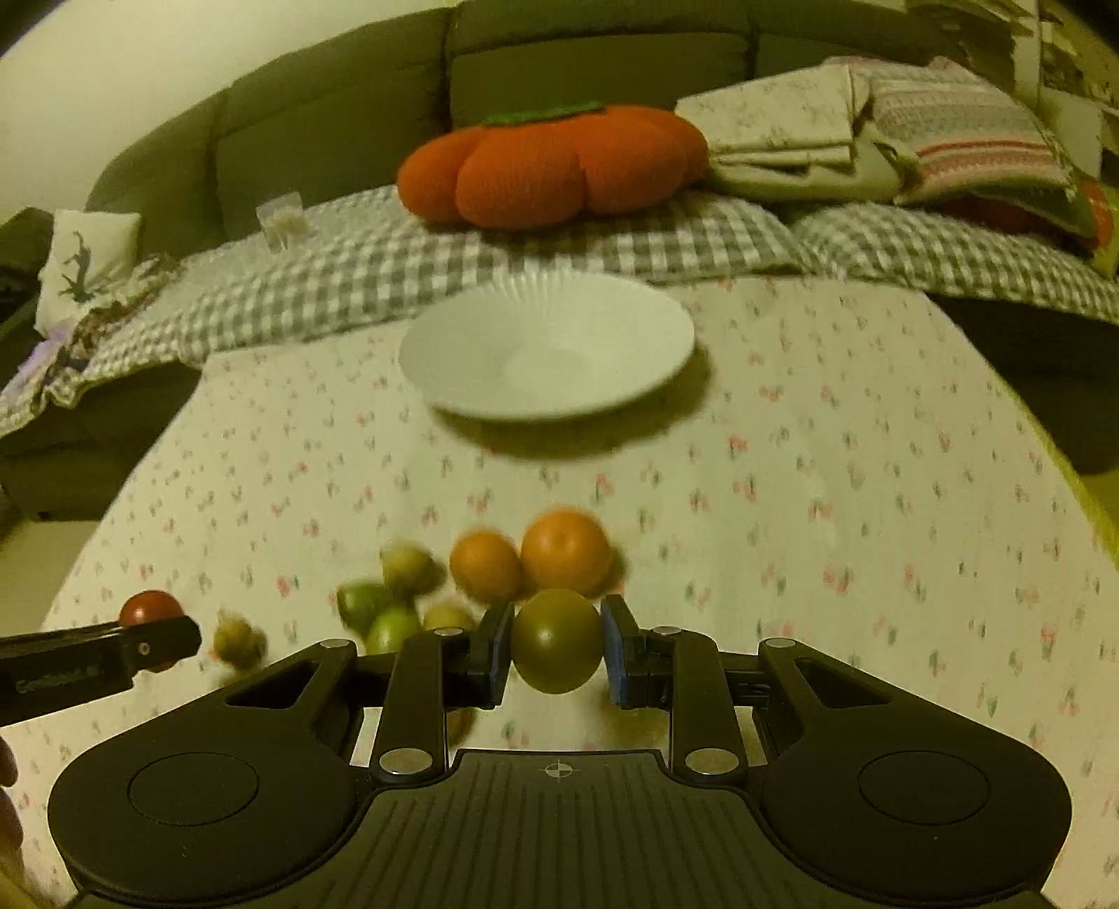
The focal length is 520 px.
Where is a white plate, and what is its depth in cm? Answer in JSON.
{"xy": [530, 345], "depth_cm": 40.7}
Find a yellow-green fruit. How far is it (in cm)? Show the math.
Pixel: (557, 629)
Opposite edges: (557, 589), (557, 693)
Apparent span = 693 - 589 = 104 px
Physical span ≈ 2.7 cm
Distance = focal length × physical span / apparent span = 520 × 2.7 / 104 = 13.5 cm
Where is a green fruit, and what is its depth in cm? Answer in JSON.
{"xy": [363, 600], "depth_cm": 22.9}
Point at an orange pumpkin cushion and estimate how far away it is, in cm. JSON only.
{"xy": [619, 159], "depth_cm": 42.6}
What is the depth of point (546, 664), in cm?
12.3
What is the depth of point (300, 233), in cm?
63.4
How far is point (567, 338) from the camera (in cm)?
41.0
